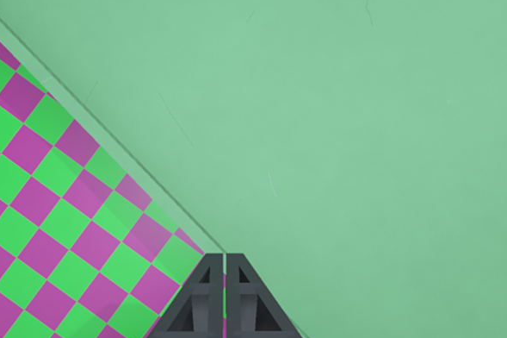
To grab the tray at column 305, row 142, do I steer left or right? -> right
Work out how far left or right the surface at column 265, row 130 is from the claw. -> right by 14 millimeters
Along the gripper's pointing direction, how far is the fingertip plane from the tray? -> approx. 44 millimeters
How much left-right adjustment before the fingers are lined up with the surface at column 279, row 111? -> right by 18 millimeters
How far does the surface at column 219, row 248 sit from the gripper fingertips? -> approx. 18 millimeters
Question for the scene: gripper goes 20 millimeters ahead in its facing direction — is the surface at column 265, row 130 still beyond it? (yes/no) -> yes
